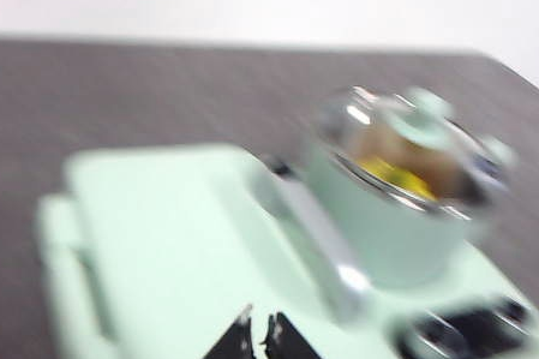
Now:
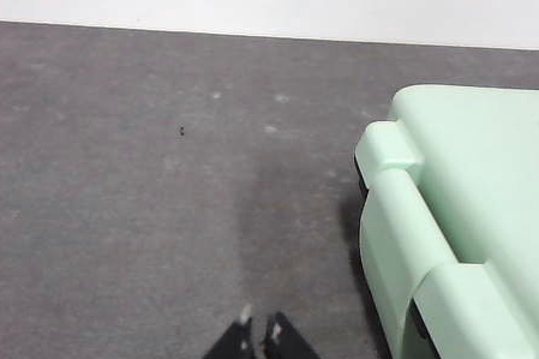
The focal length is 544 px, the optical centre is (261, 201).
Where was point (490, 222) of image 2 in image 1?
[117, 301]
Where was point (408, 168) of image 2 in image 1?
[71, 245]
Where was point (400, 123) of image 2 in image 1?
[67, 196]
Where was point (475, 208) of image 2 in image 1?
[110, 289]
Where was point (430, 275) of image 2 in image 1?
[76, 349]
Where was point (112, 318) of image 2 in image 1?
out of view
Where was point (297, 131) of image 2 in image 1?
[4, 165]
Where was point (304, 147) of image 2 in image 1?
[11, 183]
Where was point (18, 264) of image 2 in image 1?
out of view
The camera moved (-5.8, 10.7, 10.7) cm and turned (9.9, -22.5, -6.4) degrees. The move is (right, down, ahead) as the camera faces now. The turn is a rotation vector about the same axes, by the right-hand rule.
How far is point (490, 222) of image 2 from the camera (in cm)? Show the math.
Match in image 1: (117, 301)
Lens distortion: small
Without the rotation = (117, 301) rotated by (-9.9, 22.5, 6.4) degrees = (317, 394)
Disparity in x = 317 - 490 = -173 px
Pixels from centre = 317 - 261 = 56 px
Depth = (focal length * move right - pixels from centre * move ahead) / disparity = (544 * (-5.8) - 56 * 10.7) / (-173) = (-3155.2 - 599.2) / (-173) = -3754.4 / (-173) = 21.7 cm
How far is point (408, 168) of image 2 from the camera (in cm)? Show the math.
Match in image 1: (71, 245)
Lens distortion: small
Without the rotation = (71, 245) rotated by (-9.9, 22.5, 6.4) degrees = (281, 328)
Disparity in y = 328 - 168 = 160 px
Pixels from centre = 328 - 201 = 127 px
Depth = (focal length * move down - pixels from centre * move ahead) / disparity = (544 * 10.7 - 127 * 10.7) / 160 = (5820.8 - 1358.9) / 160 = 4461.9 / 160 = 27.9 cm
